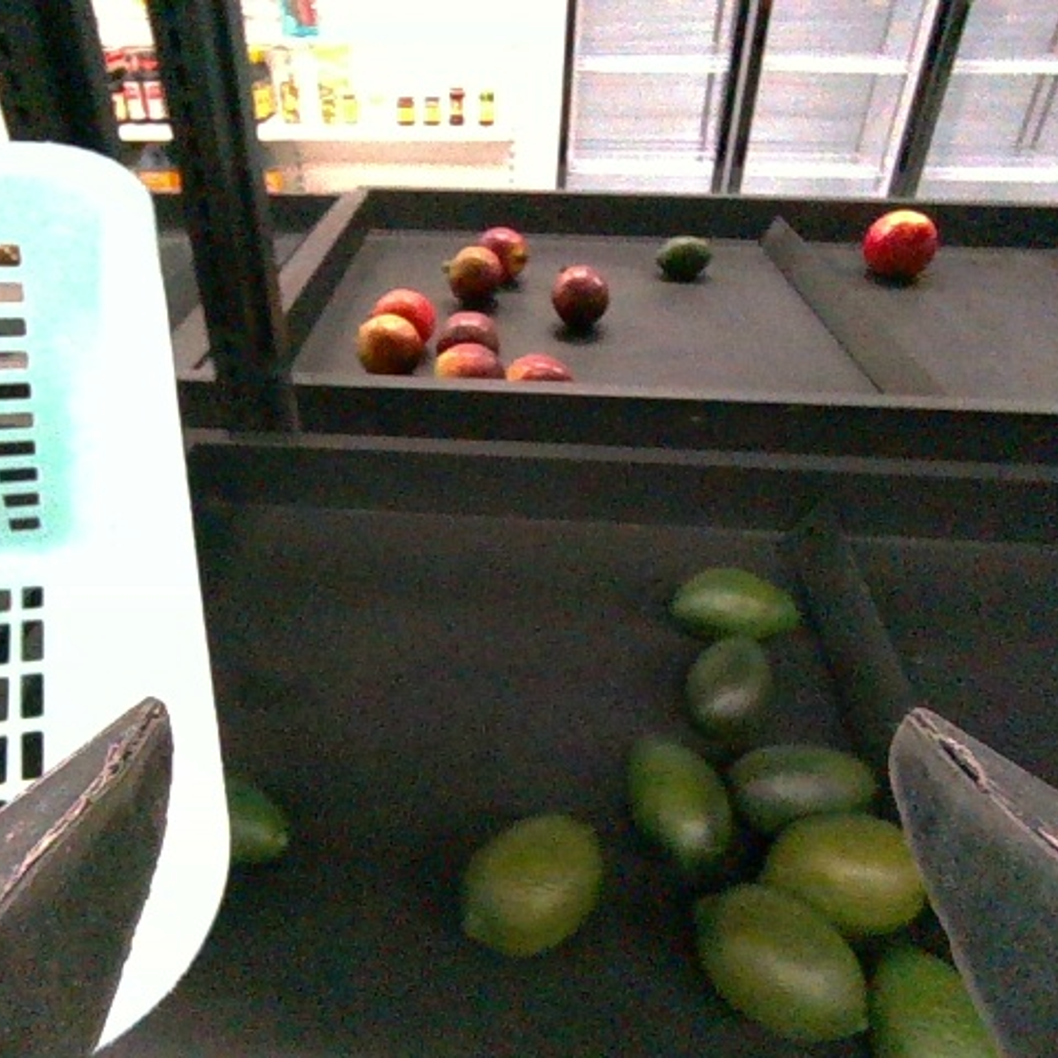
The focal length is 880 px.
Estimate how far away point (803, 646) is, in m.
0.67
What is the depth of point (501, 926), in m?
0.47
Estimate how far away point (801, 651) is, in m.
0.67
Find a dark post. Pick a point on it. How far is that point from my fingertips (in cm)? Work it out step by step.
Where the fingertips would meet: at (528, 736), depth ≈ 10.0 cm
Dark post: at (228, 199), depth ≈ 74.8 cm
Ahead = object depth - fingertip depth = 74.8 - 10.0 = 64.8 cm
Right of the fingertips ≈ -20.6 cm
Down from the fingertips ≈ -31.4 cm
Straight-line distance = √(ahead² + right² + down²) = √(64.8² + (-20.6)² + (-31.4)²) = 74.9 cm
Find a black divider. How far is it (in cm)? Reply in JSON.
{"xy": [854, 640], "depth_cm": 65.4}
